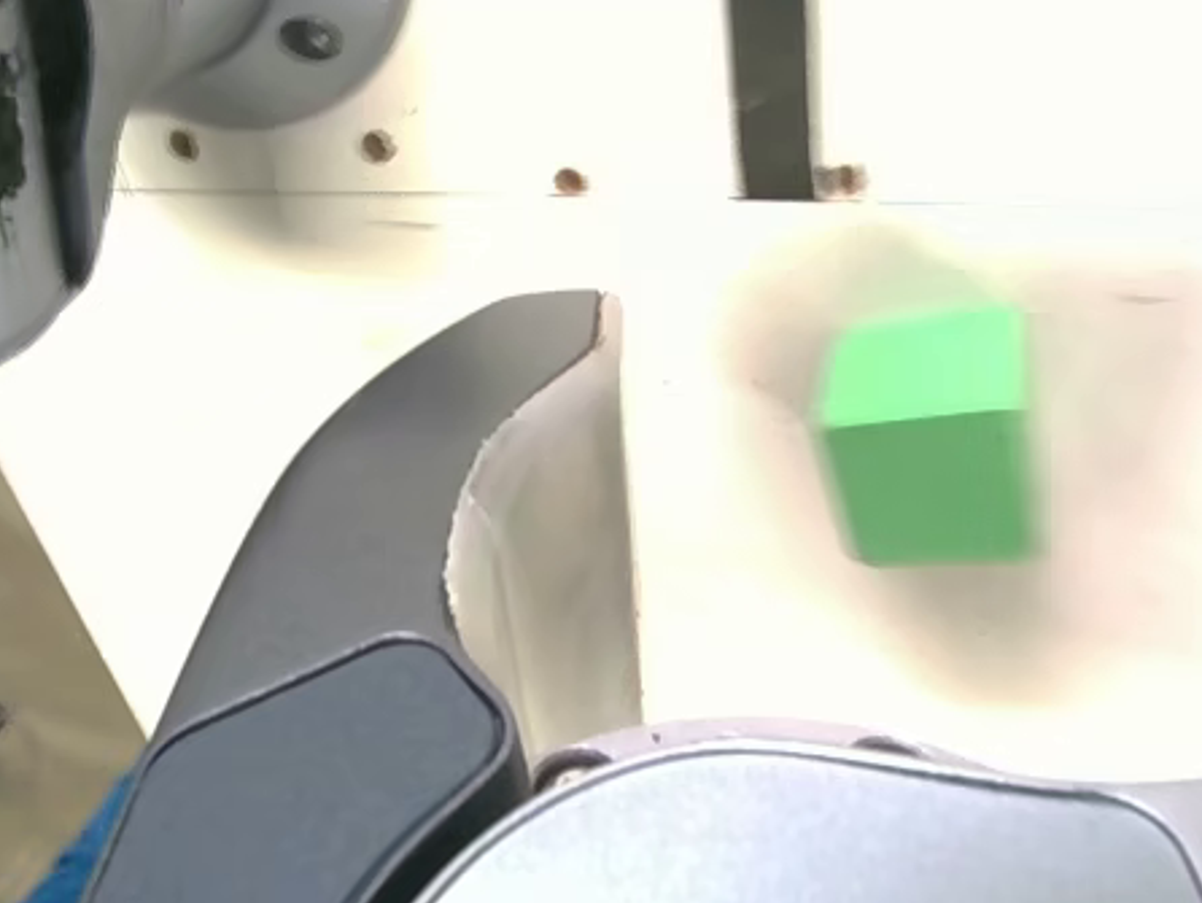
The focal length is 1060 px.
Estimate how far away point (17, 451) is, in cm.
37.8
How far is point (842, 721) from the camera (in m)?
0.33
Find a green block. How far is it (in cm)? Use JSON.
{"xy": [923, 405], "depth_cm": 21.7}
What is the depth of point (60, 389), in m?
0.35
